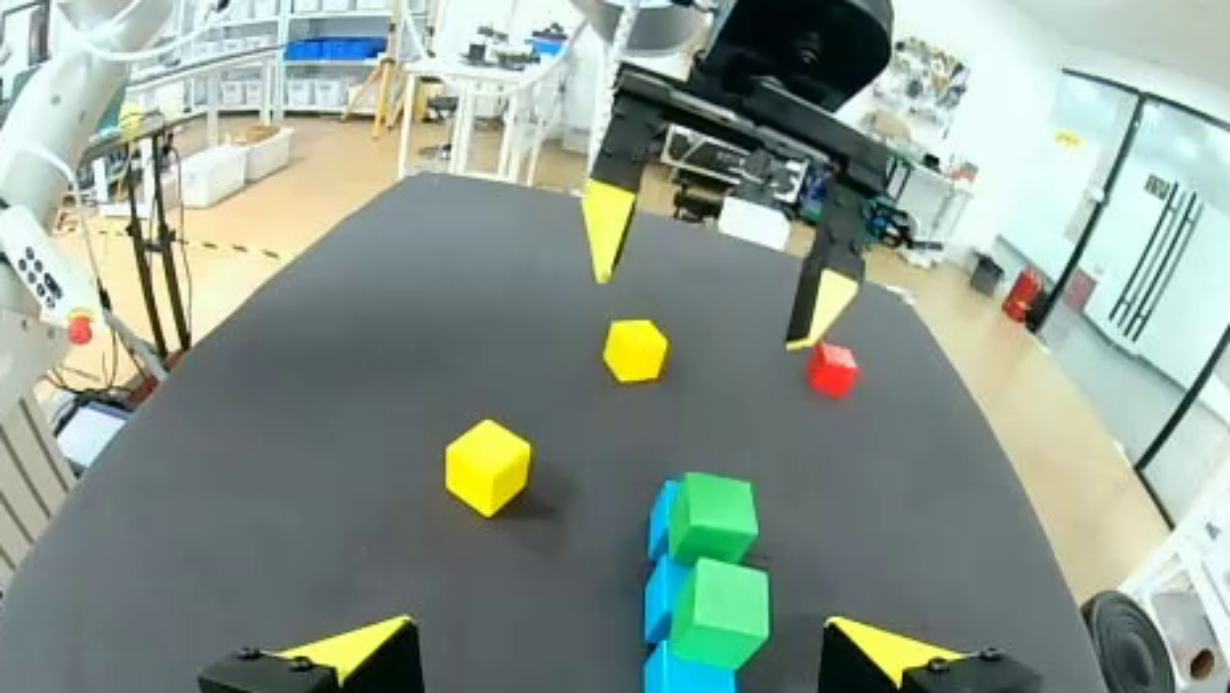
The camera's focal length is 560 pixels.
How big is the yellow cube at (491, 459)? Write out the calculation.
Actual span ≈ 4.1 cm
Opposite edges: (458, 494), (515, 436)
Span in pixels = √((515 - 458)² + (494 - 436)²) = 81 px
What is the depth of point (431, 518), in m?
0.26
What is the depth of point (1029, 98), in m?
3.21
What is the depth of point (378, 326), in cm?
36.0
